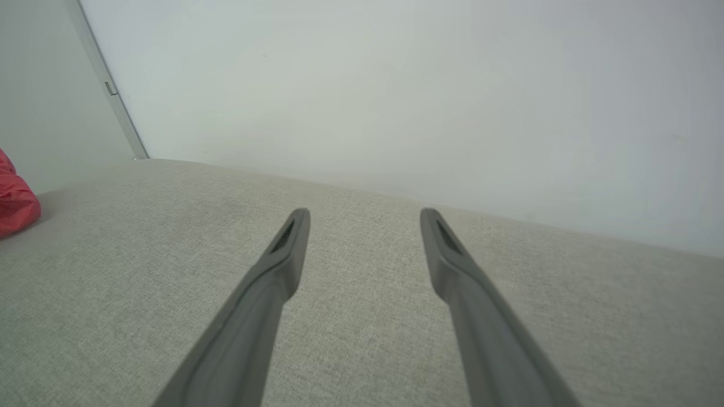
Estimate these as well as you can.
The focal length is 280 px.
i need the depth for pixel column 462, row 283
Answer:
~7.4cm.
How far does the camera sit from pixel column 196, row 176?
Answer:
~44.2cm.
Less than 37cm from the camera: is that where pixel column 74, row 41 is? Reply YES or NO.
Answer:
NO.
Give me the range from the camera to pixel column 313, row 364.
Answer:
~17.1cm.
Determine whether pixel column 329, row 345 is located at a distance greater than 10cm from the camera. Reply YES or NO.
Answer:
YES.
